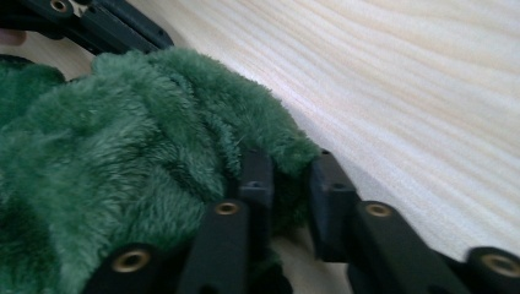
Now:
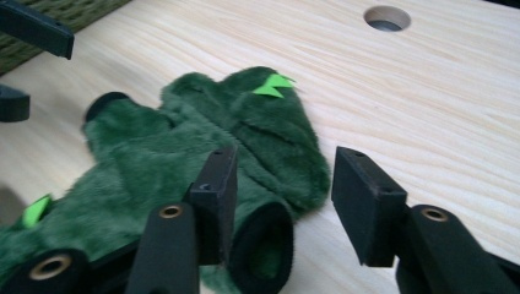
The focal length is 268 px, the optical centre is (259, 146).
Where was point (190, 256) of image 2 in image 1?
on the gripper
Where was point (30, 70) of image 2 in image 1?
out of view
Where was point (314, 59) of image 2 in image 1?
out of view
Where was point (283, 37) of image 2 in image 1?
out of view
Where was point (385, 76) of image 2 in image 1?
out of view
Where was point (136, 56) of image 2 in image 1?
out of view
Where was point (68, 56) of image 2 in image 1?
moved
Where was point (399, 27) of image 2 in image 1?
out of view
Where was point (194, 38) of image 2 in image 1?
out of view
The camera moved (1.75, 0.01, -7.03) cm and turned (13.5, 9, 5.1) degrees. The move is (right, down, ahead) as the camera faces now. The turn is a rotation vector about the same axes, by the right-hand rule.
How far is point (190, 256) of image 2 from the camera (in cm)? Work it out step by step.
In image 1: it moves with the camera, so can't triangulate
Depth ≈ 5.3 cm
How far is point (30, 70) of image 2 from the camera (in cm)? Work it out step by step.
In image 1: out of view, so can't triangulate
Depth ≈ 27.9 cm
